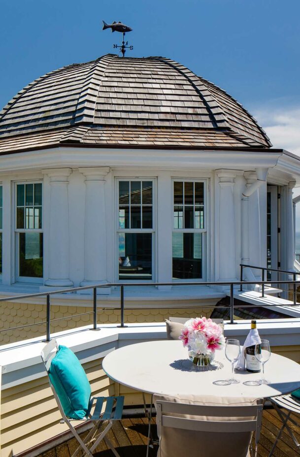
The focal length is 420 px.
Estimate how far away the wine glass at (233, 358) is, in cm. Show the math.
Edge pixels: (232, 338), (232, 383)
True size ~ 34.3 cm
Apparent size = 383 - 338 = 45 px
Distance from the camera = focal length * true size / apparent size = 420 * 34.3 / 45 = 320.1 cm
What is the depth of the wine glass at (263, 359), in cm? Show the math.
Edge pixels: (262, 339), (262, 384)
True size ~ 34.4 cm
Apparent size = 384 - 339 = 45 px
Distance from the camera = focal length * true size / apparent size = 420 * 34.4 / 45 = 321.1 cm
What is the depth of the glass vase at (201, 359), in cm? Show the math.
Edge pixels: (188, 356), (214, 358)
True size ~ 21.3 cm
Apparent size = sqrt((214 - 188)**2 + (358 - 356)**2) = 26 px
Distance from the camera = focal length * true size / apparent size = 420 * 21.3 / 26 = 344.1 cm
